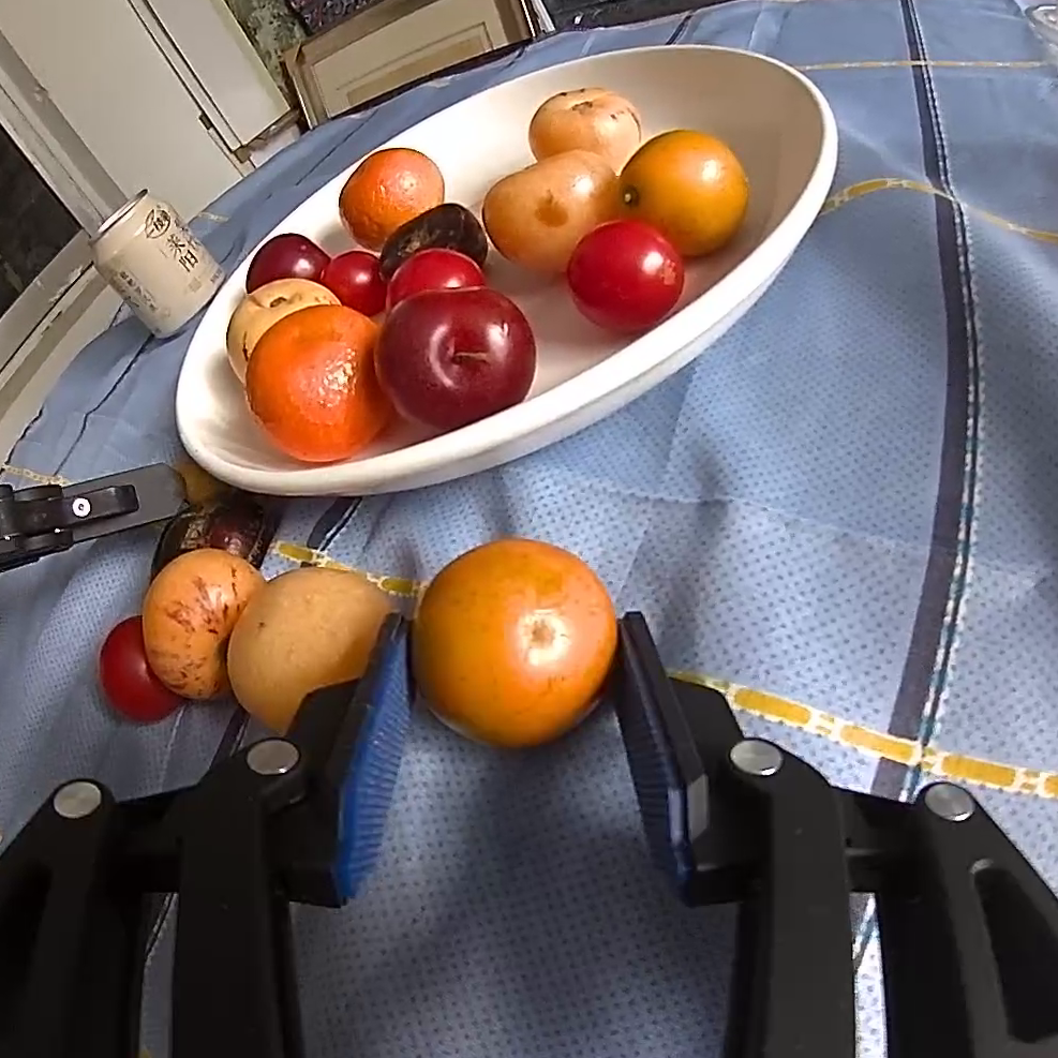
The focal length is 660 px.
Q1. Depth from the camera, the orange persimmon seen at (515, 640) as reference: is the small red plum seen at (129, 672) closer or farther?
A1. Farther.

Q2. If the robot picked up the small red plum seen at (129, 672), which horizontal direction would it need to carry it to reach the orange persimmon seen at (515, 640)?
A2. Right.

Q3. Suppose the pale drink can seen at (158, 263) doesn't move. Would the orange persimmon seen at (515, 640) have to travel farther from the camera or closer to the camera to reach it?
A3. Farther.

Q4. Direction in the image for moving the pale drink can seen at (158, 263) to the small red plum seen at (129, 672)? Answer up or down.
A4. Down.

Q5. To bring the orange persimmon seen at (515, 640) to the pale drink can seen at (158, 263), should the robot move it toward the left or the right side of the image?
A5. Left.

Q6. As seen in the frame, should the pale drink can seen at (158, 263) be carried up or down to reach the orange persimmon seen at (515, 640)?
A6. Down.

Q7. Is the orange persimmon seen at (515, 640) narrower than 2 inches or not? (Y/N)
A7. Y.

